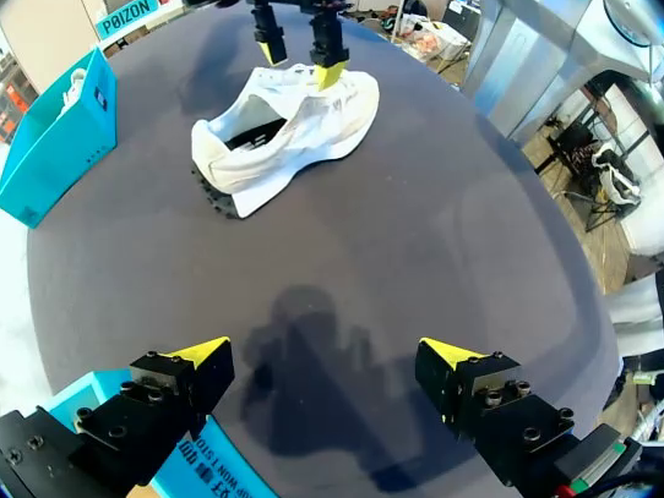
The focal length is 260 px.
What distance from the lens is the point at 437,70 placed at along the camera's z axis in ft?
5.445

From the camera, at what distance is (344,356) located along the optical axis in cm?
26.2

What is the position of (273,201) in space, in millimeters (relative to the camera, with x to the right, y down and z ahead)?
(-72, -59, 313)

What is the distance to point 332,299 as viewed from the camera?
28.1cm

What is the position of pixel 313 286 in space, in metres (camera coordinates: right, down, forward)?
(-0.021, 0.042, 0.284)

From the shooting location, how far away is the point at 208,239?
0.958 ft

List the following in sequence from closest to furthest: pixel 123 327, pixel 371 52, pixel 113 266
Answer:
pixel 123 327 < pixel 113 266 < pixel 371 52

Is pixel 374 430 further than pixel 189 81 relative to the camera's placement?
No

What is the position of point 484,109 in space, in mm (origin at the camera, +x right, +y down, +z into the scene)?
(483, -436, 625)

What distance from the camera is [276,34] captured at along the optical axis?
204 mm

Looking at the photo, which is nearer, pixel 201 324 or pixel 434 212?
pixel 201 324

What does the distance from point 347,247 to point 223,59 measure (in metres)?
0.497

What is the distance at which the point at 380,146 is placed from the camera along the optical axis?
0.351 meters

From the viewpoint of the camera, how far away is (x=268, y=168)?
0.276 m

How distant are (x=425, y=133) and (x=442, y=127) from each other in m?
0.044

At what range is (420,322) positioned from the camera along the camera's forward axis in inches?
10.96

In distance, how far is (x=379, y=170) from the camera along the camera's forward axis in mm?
337

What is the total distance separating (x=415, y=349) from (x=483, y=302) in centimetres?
11.2

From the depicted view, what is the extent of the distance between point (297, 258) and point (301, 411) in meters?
0.174

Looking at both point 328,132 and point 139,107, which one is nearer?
point 328,132

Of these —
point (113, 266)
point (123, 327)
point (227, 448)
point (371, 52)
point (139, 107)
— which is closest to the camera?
point (227, 448)

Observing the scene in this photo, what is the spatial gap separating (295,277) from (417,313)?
14.5 cm

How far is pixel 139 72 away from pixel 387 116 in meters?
0.644
